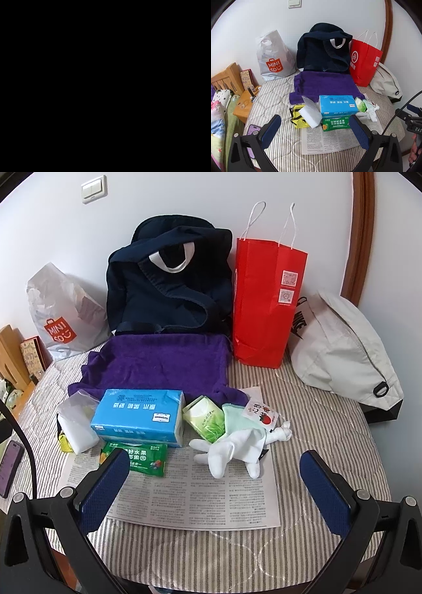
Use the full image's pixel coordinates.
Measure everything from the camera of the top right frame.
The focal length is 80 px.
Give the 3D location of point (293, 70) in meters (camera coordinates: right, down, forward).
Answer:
(-0.152, -0.151, 0.543)

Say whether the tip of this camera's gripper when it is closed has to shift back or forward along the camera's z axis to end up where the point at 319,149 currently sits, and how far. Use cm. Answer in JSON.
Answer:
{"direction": "forward", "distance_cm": 9.6}

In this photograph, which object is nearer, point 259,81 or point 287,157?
point 287,157

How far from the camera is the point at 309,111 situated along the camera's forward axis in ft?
0.868

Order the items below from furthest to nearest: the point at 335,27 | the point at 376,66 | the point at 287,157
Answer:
the point at 335,27
the point at 376,66
the point at 287,157

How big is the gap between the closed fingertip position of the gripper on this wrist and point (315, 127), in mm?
193

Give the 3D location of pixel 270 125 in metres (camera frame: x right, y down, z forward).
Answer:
(-0.051, 0.038, 0.077)

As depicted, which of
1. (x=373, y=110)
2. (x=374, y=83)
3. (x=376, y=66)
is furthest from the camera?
(x=374, y=83)

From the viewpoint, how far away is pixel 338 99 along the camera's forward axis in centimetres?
32.1

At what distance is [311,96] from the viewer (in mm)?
363

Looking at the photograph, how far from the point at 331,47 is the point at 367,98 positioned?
14.64 inches

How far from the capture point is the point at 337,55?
491 millimetres

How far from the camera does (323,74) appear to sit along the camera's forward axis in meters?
0.509

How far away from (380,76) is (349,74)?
237 mm

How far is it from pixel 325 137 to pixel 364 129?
0.760 ft

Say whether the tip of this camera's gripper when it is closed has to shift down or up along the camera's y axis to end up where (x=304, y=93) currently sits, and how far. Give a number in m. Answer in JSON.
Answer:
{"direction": "up", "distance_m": 0.029}

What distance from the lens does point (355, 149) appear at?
0.721ft

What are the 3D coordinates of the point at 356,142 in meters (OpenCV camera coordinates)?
(0.159, 0.193, 0.240)

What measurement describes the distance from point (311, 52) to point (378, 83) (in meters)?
0.512

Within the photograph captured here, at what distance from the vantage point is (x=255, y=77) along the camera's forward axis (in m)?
0.647

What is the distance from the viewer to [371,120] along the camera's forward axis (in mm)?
258

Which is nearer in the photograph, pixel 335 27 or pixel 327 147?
pixel 327 147

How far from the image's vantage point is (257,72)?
0.614 m

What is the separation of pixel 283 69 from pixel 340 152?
51.0cm

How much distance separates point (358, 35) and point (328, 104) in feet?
1.931

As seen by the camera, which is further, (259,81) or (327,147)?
(259,81)

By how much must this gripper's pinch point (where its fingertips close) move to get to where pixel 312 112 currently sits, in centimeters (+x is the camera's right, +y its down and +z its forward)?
(-1.0, 3.6, 13.7)
